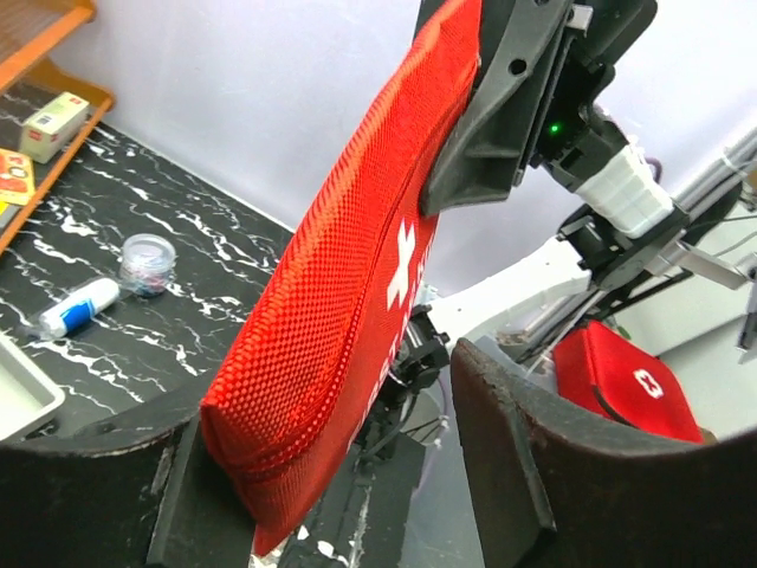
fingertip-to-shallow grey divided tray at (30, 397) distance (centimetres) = 44.4
